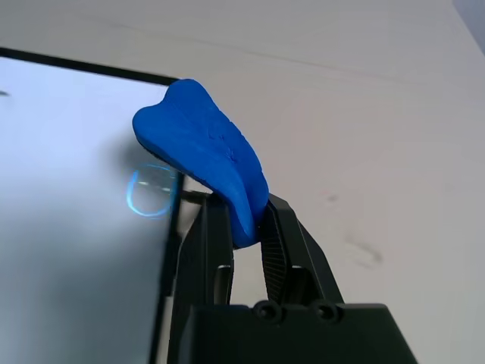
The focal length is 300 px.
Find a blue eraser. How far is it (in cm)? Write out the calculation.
Position in the image: (184, 129)
Opposite edges: (160, 103), (263, 212)
Size in pixels = sqrt((263 - 160)^2 + (212 - 103)^2) = 150 px
Real size: about 6.0 cm
Depth = focal length * real size / size in pixels = 300 * 6.0 / 150 = 12.0 cm
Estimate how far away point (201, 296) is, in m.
0.07
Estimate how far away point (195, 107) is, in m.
0.12
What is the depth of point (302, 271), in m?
0.09
